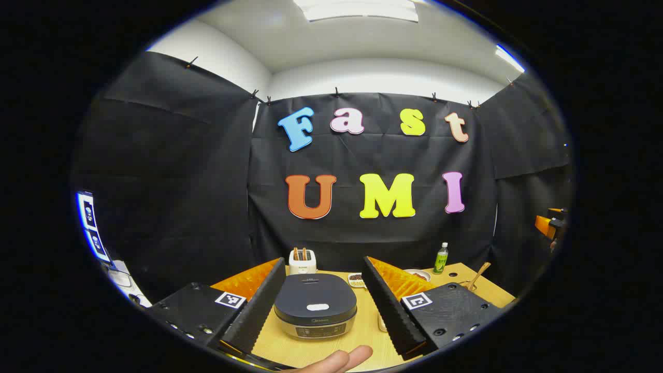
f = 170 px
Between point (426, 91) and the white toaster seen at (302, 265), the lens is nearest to the white toaster seen at (302, 265).
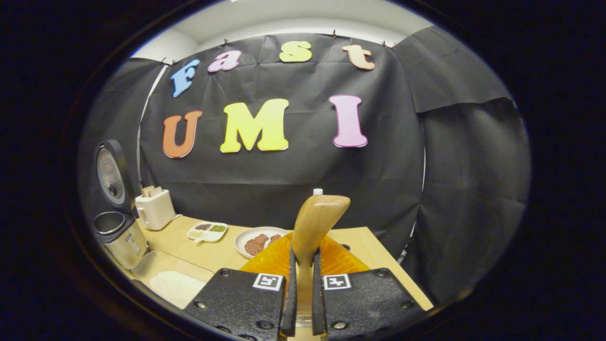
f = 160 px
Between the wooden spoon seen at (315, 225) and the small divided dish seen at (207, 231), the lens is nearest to the wooden spoon.
